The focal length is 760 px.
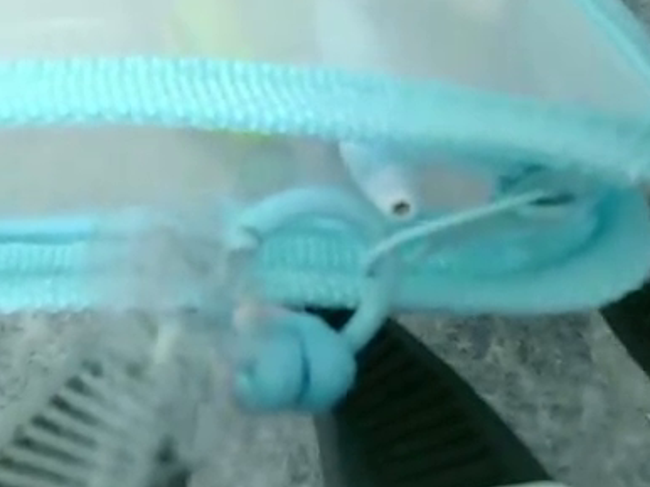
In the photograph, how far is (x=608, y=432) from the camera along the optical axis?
19.9cm

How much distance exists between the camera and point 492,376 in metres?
0.20

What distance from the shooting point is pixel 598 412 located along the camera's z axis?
0.20 meters

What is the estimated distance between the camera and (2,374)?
0.22 m

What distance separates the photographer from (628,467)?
0.20m

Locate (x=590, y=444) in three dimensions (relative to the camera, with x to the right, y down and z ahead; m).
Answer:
(0.067, 0.051, 0.199)

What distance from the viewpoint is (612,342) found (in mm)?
202

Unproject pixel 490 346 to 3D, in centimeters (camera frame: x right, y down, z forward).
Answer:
(4.4, 2.7, 20.6)

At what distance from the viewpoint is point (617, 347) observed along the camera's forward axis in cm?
20.2

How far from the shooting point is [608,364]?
0.20 meters

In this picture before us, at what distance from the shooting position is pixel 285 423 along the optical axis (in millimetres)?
210
